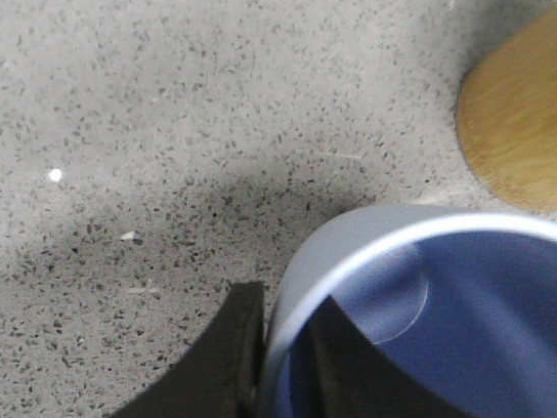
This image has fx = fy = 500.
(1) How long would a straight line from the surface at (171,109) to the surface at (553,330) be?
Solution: 155 millimeters
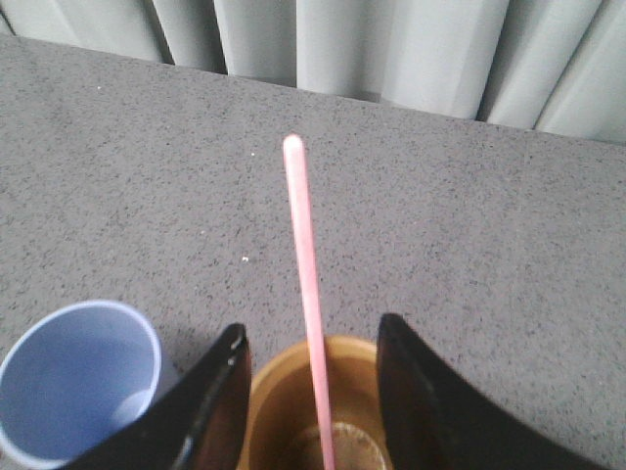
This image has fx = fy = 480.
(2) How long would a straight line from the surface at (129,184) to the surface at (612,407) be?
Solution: 411 millimeters
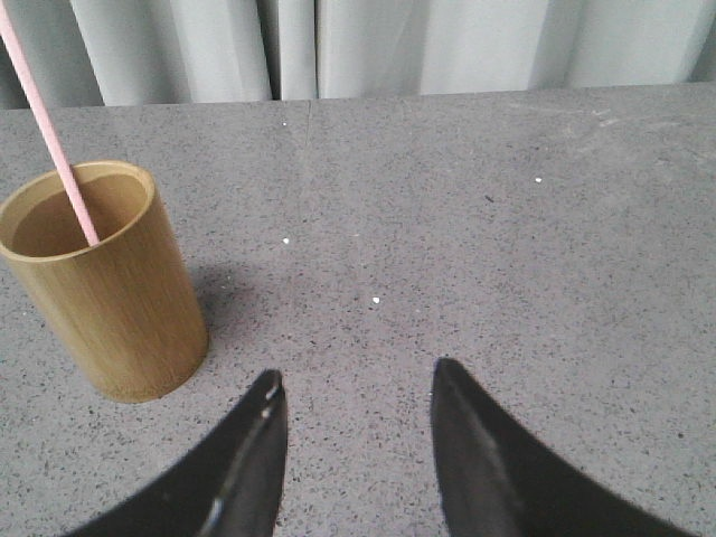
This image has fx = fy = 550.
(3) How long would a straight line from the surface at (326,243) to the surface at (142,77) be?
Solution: 329 millimeters
